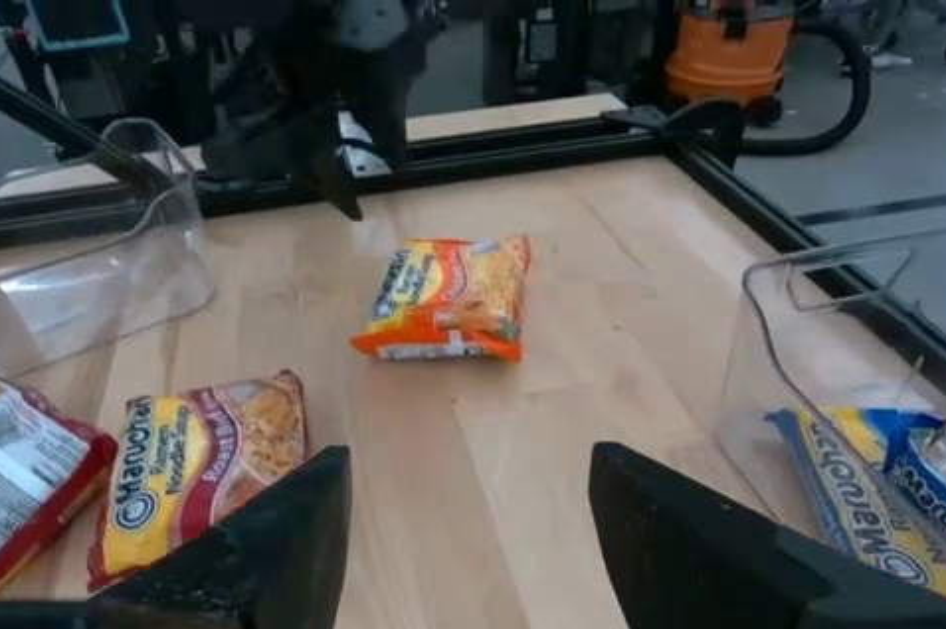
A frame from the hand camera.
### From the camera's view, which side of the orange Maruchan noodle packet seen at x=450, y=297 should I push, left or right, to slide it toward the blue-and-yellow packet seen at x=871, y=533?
Left.

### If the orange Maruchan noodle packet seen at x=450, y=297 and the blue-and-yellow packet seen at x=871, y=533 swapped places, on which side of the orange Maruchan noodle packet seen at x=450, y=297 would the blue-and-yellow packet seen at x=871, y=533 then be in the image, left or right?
Left.

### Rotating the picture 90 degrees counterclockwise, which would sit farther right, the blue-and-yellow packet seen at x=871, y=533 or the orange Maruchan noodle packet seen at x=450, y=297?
The blue-and-yellow packet.

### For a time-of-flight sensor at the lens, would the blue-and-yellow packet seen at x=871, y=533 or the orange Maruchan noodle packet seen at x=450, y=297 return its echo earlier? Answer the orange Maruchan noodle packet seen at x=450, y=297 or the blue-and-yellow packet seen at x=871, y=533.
The blue-and-yellow packet.

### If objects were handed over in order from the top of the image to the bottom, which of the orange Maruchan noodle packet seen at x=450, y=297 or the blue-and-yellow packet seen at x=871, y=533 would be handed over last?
The blue-and-yellow packet.

